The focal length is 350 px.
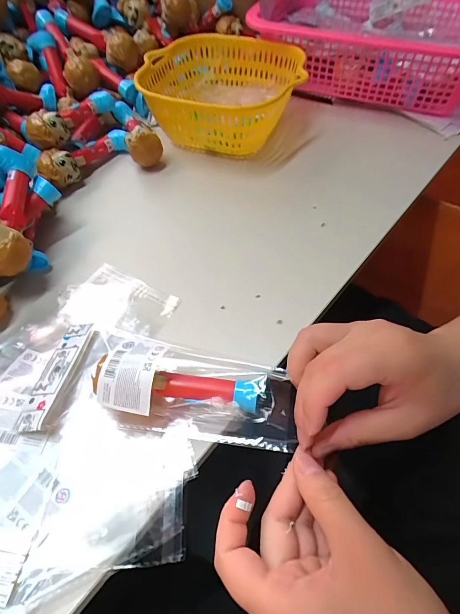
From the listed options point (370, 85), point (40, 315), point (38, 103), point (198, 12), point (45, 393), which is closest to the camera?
point (45, 393)

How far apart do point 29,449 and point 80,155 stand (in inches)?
13.65

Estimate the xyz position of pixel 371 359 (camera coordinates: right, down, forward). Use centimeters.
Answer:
(7.9, 2.9, 19.3)

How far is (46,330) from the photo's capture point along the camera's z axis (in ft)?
1.036

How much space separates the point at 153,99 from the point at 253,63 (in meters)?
0.196

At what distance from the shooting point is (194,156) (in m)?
0.473

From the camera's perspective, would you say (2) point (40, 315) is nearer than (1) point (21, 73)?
Yes

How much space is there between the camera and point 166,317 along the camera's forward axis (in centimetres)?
32.7

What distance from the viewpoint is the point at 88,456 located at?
250mm

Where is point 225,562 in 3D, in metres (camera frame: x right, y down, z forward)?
(-0.003, 0.136, 0.184)

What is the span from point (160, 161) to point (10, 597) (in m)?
0.449

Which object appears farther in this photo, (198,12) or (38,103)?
(198,12)

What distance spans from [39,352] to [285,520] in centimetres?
23.5

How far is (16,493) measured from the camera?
9.20 inches

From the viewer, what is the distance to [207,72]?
531 millimetres

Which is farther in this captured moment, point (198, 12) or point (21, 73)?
point (198, 12)

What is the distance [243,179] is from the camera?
439 mm

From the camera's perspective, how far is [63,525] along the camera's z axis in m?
0.223

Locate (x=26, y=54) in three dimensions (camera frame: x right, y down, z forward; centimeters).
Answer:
(-28.1, -34.9, 47.7)

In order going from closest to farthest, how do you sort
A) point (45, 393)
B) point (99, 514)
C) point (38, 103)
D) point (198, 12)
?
point (99, 514), point (45, 393), point (38, 103), point (198, 12)

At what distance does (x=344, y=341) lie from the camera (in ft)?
0.720

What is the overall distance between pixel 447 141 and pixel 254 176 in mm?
278

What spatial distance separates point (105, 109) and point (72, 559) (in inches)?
20.21
